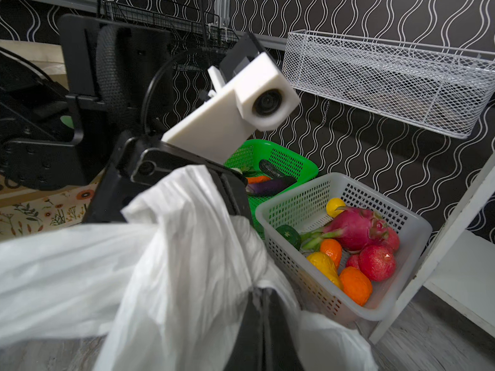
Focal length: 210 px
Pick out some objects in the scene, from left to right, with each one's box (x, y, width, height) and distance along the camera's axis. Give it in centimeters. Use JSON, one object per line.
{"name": "green plastic basket", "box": [225, 139, 94, 99], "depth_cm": 71.6}
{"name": "purple eggplant", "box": [246, 176, 51, 20], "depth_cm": 62.8}
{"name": "gray plastic basket", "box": [256, 173, 176, 152], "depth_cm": 54.2}
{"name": "pink dragon fruit", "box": [301, 207, 88, 46], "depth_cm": 42.4}
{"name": "orange fruit", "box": [320, 238, 22, 31], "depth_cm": 42.6}
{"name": "yellow lemon", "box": [326, 198, 20, 20], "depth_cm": 58.9}
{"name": "orange fruit", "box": [339, 267, 34, 39], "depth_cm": 36.0}
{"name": "red pomegranate", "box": [359, 245, 37, 37], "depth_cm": 37.0}

